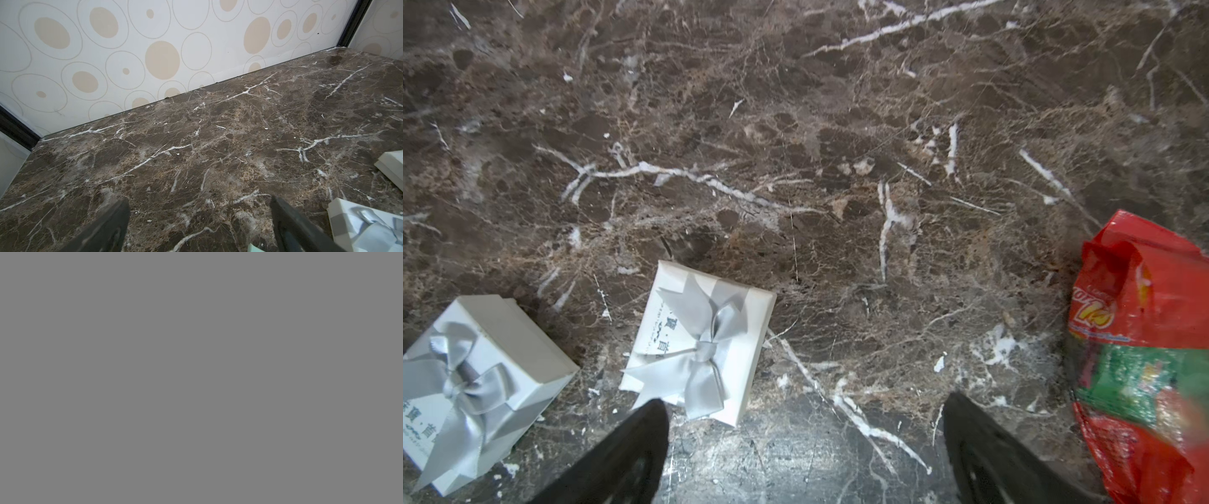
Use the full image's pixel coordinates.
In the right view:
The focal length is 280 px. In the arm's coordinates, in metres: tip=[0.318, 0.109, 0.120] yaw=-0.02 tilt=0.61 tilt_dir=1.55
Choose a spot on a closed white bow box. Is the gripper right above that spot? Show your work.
Closed white bow box: at (520, 349)
Where the gripper would land: (805, 350)
Gap right in the picture ≈ -0.178 m
Gap up in the picture ≈ 0.004 m
Picture right, in the arm's axes = (cos(yaw), sin(yaw)) = (cos(-0.02), sin(-0.02)) = (1.000, -0.020)
Picture up, in the arm's axes = (-sin(yaw), cos(yaw)) = (0.020, 1.000)
Move = gap right * picture right + gap up * picture up = -0.178 * (1.000, -0.020) + 0.004 * (0.020, 1.000) = (-0.178, 0.008) m
Goal = tip + move = (0.318, 0.109) + (-0.178, 0.008) = (0.140, 0.117) m
Length of the move = sqrt((-0.178)^2 + 0.008^2) = 0.178 m
Lined up (within 0.02 m)? 0.178 >= 0.02, so no
